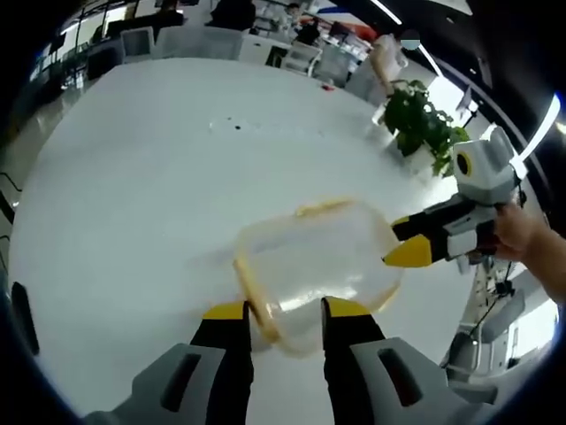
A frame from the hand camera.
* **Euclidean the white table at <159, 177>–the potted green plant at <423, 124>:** 65.6 centimeters
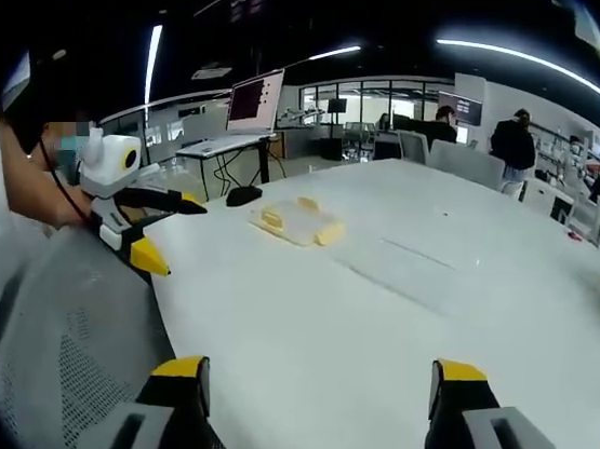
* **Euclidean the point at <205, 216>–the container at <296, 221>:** 23.2 centimeters
